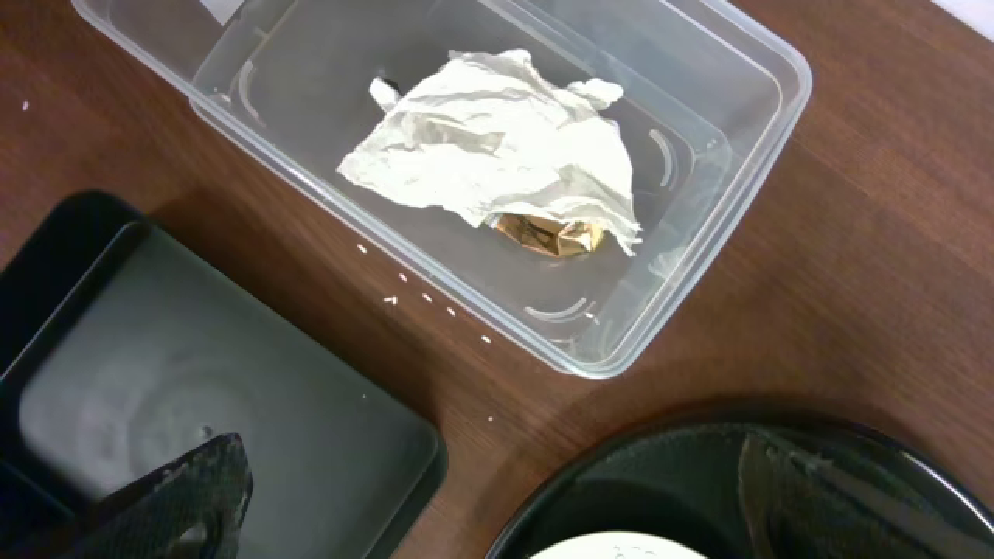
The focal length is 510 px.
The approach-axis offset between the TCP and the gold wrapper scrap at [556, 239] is 8 inches.
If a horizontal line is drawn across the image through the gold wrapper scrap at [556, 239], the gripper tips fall below it.
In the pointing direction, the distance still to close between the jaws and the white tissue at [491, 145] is 9 inches.
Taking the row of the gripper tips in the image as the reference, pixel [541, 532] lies below it.
